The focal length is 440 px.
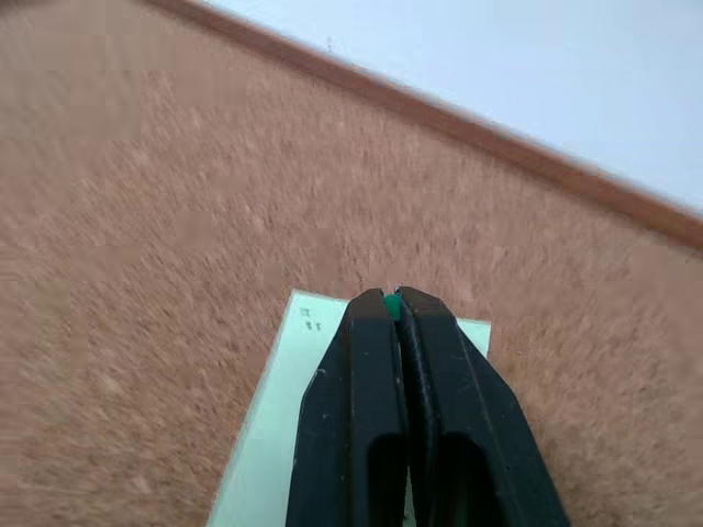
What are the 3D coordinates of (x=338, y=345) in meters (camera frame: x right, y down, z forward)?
(-0.001, 0.015, 0.077)

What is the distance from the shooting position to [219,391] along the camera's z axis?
106 mm

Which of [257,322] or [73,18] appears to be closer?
[257,322]

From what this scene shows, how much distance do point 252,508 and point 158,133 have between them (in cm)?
13.6

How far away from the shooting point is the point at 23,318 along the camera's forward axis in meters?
0.11

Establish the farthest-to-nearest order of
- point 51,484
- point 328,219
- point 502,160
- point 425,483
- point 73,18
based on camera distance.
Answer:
point 73,18
point 502,160
point 328,219
point 51,484
point 425,483

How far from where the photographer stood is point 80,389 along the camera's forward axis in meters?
0.10

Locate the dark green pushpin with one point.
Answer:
(391, 306)

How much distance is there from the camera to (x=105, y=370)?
107mm

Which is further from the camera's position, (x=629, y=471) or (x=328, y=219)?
(x=328, y=219)

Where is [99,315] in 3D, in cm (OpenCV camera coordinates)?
(-6.7, 1.4, 11.6)

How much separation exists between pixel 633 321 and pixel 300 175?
4.58 inches

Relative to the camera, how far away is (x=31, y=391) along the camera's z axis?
0.10 m

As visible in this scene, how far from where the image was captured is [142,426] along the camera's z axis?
0.10 metres

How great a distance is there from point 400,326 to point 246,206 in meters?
0.08

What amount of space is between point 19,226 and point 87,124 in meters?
0.05

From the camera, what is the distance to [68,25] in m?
0.21

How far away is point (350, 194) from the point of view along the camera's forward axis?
0.15 m
